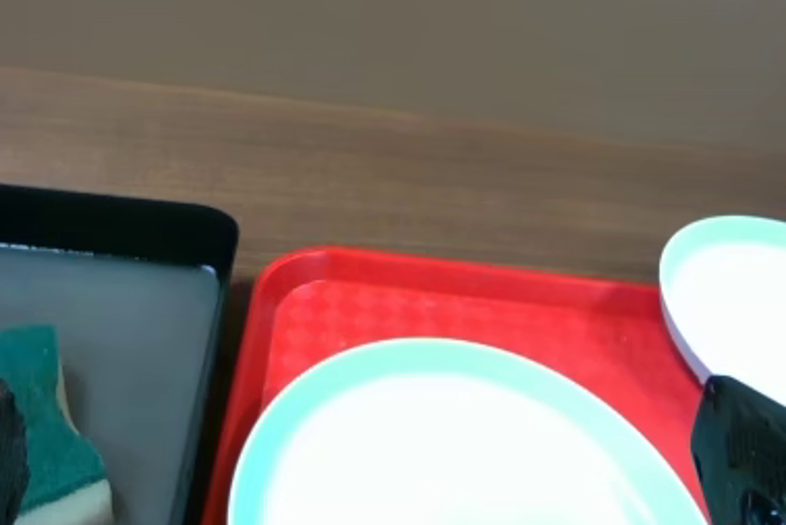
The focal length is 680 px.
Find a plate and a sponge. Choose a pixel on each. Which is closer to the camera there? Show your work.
Plate: pixel (430, 445), depth: about 29.4 cm
Sponge: pixel (65, 513), depth: about 22.3 cm
Comparison: 22.3 < 29.4
Answer: sponge
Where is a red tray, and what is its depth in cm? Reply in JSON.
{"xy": [343, 299], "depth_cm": 37.2}
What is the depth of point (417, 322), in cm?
36.6
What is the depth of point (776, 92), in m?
0.652
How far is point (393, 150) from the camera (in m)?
0.543
